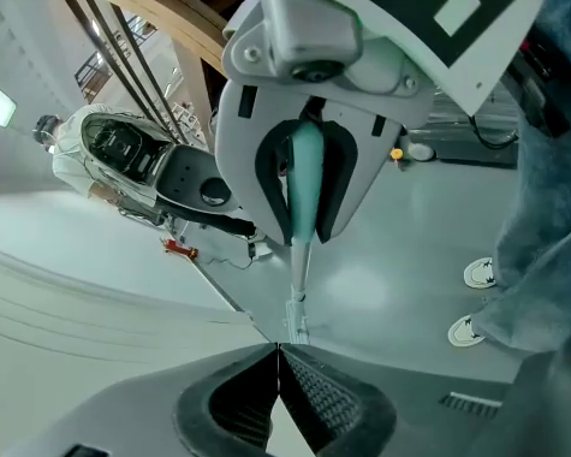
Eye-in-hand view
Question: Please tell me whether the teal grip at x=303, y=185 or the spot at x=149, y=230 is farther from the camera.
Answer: spot at x=149, y=230

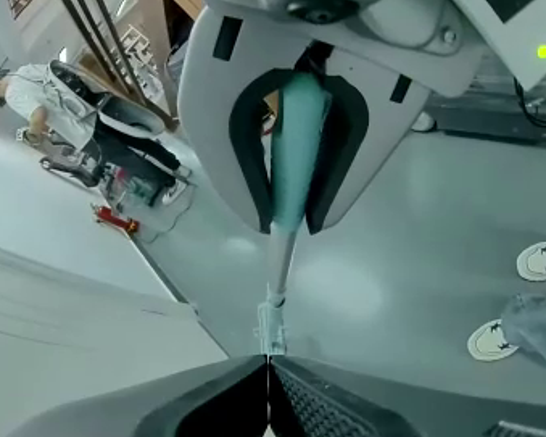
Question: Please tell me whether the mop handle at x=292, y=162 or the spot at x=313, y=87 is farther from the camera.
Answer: mop handle at x=292, y=162

